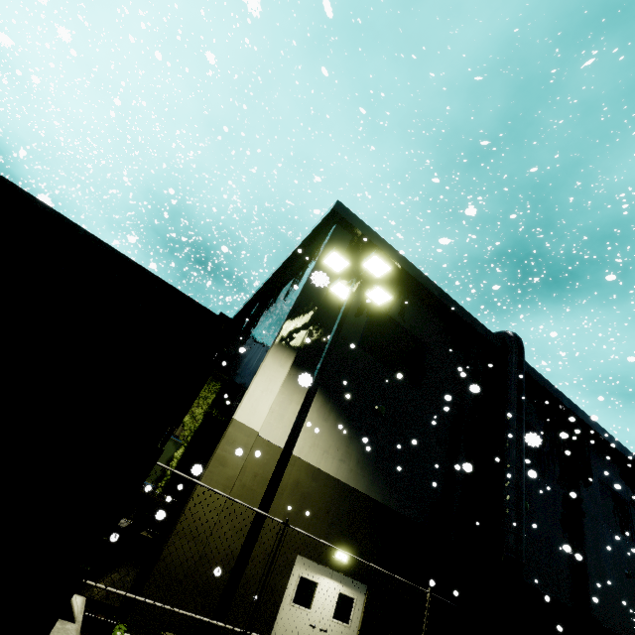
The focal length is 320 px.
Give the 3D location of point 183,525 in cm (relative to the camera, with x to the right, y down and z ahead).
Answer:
(-349, 540, 825)

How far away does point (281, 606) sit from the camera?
929 centimetres

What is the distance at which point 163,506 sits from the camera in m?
8.24

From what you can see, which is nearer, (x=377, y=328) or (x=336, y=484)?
(x=336, y=484)

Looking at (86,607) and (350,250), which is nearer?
(86,607)

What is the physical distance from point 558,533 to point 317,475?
49.7 feet

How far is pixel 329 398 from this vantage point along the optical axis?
12359 millimetres

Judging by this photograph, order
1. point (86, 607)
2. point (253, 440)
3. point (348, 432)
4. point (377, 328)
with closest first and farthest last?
point (86, 607) → point (253, 440) → point (348, 432) → point (377, 328)

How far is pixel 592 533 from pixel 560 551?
4009mm

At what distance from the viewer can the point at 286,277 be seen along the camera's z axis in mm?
19875

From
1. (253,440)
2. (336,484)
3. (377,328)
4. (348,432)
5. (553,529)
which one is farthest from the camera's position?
(553,529)

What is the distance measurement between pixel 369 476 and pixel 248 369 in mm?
6853

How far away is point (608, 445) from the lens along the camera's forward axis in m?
21.4

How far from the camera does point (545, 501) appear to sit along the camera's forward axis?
56.1 feet

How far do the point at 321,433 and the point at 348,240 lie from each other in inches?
346

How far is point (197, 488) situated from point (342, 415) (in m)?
5.72

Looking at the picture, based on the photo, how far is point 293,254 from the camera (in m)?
18.0

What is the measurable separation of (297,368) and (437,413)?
762cm

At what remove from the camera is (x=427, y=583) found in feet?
38.9

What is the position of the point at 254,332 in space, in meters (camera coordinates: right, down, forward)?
(-3.93, 0.96, 19.83)

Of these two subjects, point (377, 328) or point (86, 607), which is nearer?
point (86, 607)

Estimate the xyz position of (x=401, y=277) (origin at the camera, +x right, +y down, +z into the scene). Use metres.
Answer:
(4.33, -2.07, 16.39)

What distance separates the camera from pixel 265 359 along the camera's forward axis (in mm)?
10977
